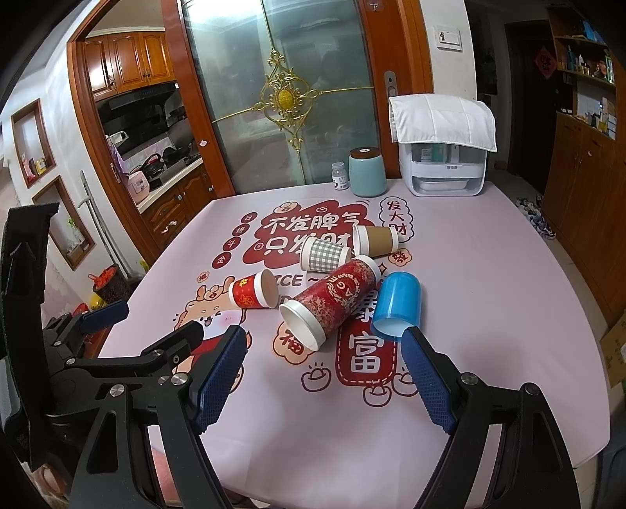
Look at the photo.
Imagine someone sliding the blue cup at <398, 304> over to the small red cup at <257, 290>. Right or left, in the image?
left
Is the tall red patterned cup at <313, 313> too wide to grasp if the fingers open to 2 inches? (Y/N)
Y
